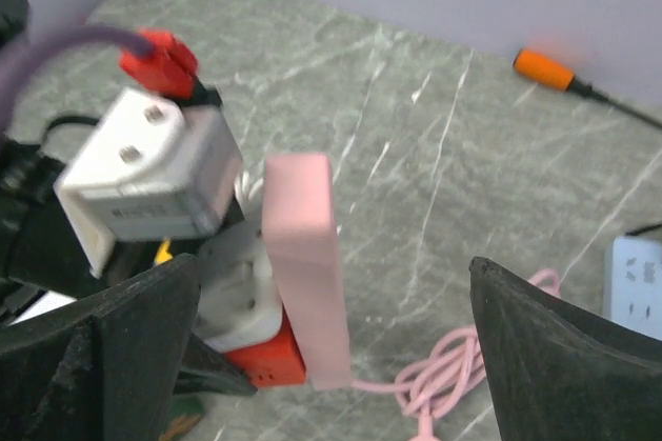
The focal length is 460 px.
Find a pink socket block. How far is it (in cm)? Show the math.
Pixel: (300, 236)
Edges: (274, 275), (341, 268)
Apparent size = sqrt((341 - 274)^2 + (275 - 268)^2) = 67 px
Real size ≈ 2.8 cm
Depth = focal length * real size / apparent size = 460 * 2.8 / 67 = 19.2 cm
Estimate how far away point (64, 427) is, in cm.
7.9
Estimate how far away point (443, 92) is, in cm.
52.9
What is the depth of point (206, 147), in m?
0.15
